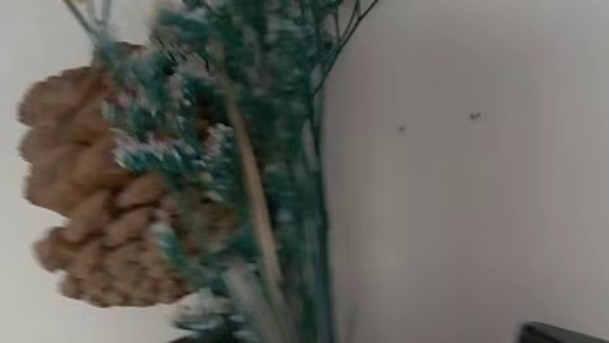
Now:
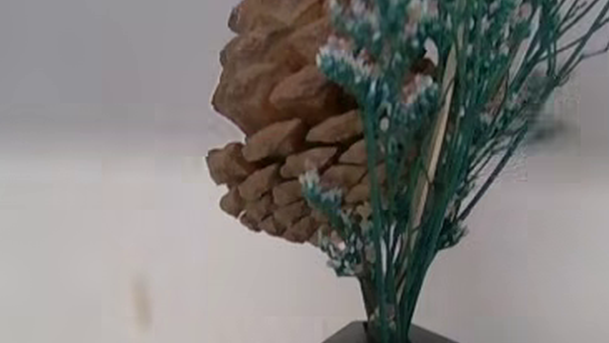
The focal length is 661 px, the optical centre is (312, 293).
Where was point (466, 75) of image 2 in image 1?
moved
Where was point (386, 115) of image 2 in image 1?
moved
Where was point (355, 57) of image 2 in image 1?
moved
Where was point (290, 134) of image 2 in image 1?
moved
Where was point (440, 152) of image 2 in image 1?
moved
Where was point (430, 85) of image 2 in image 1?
moved
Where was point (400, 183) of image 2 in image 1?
moved
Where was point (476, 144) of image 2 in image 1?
on the gripper
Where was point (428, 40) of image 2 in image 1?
moved
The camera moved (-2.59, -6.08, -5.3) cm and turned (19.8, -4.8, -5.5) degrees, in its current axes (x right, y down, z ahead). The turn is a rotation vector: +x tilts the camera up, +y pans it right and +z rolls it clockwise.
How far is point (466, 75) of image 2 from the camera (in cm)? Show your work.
Same point in image 1: it moved, so can't triangulate
Estimated depth ≈ 8.5 cm
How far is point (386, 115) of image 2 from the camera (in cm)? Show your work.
Same point in image 1: it moved, so can't triangulate
Estimated depth ≈ 8.9 cm
